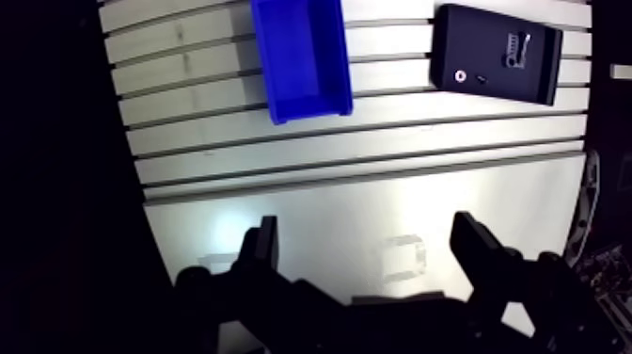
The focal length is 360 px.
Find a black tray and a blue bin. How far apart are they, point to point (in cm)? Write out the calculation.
Black tray: pixel (497, 53), depth ≈ 45.9 cm
Blue bin: pixel (299, 54), depth ≈ 46.9 cm
Gap in the image plane ≈ 29.6 cm
Depth gap = 46.9 − 45.9 = 1.0 cm
Distance = √(gap in the image plane² + depth gap²) = √(29.6² + 1.0²) = 29.6 cm
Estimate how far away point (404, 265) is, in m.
0.609
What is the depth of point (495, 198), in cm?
55.7
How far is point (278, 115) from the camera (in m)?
0.464
